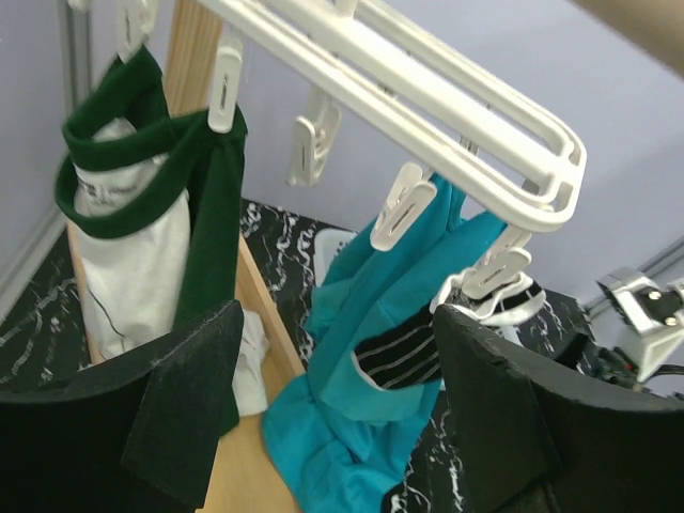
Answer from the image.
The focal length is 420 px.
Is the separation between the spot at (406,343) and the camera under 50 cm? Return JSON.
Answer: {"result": true}
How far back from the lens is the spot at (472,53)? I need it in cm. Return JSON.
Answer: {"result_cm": 62.0}
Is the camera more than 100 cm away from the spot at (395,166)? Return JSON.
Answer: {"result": false}
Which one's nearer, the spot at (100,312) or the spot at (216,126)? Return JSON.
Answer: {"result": "spot at (216,126)"}
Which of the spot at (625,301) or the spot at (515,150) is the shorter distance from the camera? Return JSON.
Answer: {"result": "spot at (515,150)"}
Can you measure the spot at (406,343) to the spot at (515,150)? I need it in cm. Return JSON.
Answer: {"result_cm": 19.2}
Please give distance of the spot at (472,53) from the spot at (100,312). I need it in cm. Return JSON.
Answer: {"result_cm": 59.8}
